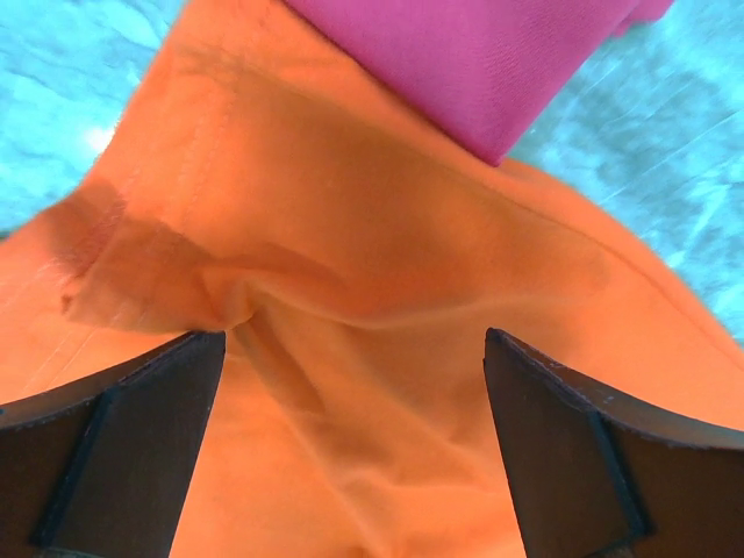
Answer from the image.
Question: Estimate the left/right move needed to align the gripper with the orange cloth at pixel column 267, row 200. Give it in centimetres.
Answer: 2.7 cm left

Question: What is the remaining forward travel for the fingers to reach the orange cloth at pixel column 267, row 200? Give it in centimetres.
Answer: 3.1 cm

